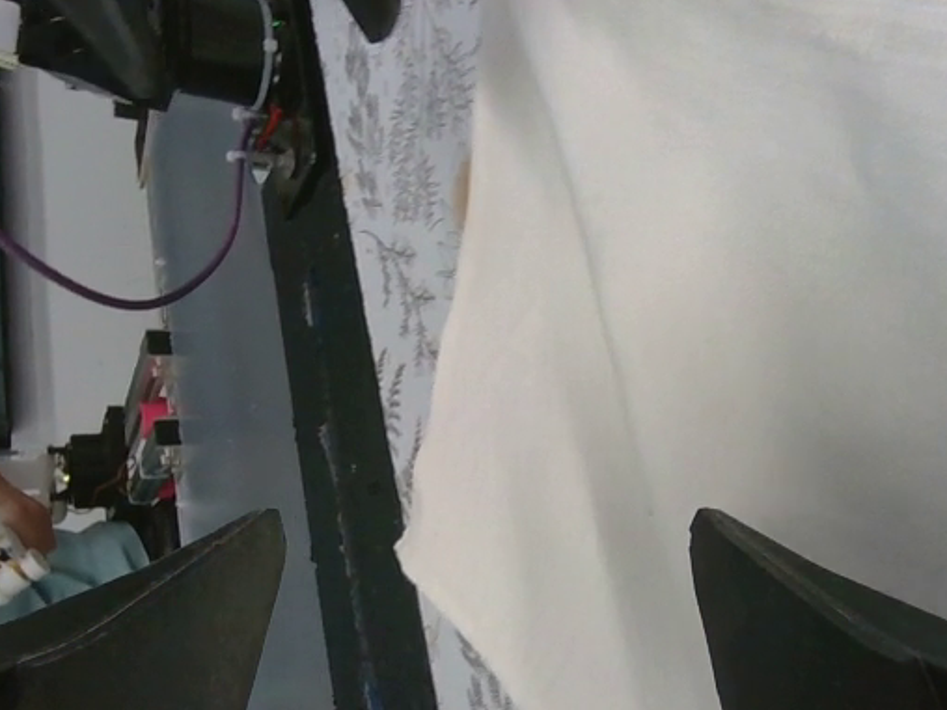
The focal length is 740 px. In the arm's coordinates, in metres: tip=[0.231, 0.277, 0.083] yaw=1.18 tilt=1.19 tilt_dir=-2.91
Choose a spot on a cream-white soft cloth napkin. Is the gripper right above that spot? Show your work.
Cream-white soft cloth napkin: pixel (774, 269)
Going straight down, the gripper lands at: (717, 506)
Error right in the image: about 0.018 m
Error up in the image: about 0.058 m
Image right, in the arm's axes = (cos(yaw), sin(yaw)) = (cos(1.18), sin(1.18)) = (0.381, 0.925)
Image up, in the arm's axes = (-sin(yaw), cos(yaw)) = (-0.925, 0.381)
Move = error right * image right + error up * image up = 0.018 * (0.381, 0.925) + 0.058 * (-0.925, 0.381) = (-0.047, 0.039) m
Target = tip + move = (0.231, 0.277) + (-0.047, 0.039) = (0.184, 0.316) m
Distance to move = sqrt((-0.047)^2 + 0.039^2) = 0.061 m
Lined up (within 0.02 m)? 0.061 >= 0.02, so no
